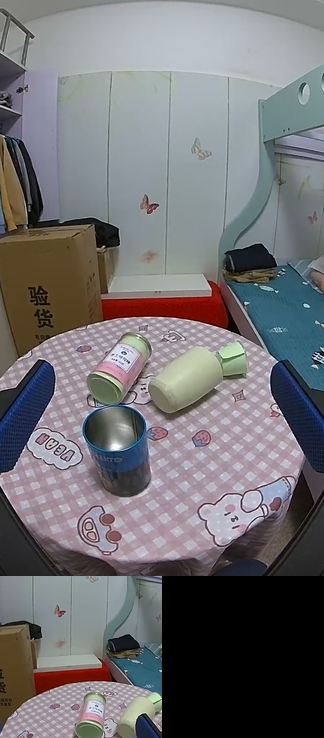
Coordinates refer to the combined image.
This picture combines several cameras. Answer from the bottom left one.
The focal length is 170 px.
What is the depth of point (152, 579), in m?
1.67
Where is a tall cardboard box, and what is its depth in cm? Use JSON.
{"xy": [1, 665], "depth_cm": 115.2}
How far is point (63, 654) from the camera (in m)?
1.98
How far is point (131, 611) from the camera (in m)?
1.84
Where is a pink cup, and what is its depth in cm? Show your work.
Location: (91, 717)
Opposite edges: (78, 716), (104, 718)
Span in pixels = sqrt((104 - 78)**2 + (718 - 716)**2) = 26 px
Actual span ~ 6.4 cm
Depth = focal length * actual span / span in pixels = 170 * 6.4 / 26 = 41.8 cm
